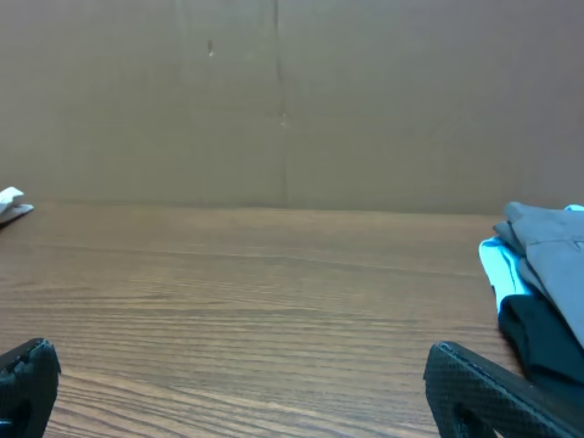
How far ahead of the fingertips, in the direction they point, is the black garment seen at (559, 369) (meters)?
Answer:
about 0.14 m
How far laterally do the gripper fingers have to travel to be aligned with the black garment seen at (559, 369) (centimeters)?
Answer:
right by 23 cm
